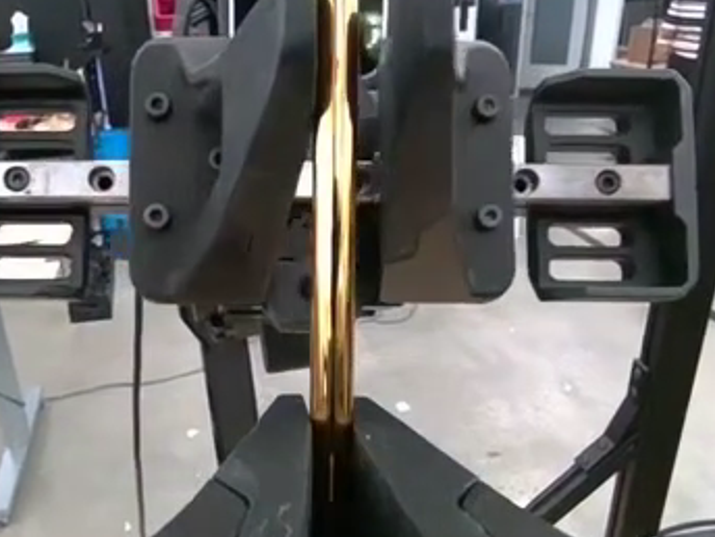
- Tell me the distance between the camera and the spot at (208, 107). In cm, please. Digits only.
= 14.1
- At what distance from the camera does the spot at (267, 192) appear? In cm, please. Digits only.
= 11.5
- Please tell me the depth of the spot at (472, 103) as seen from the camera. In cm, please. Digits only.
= 15.3
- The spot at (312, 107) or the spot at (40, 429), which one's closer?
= spot at (312, 107)
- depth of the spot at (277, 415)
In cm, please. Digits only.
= 9.5
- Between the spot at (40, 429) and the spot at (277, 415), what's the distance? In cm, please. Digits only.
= 273.6
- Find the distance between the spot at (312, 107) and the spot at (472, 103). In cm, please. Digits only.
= 6.3
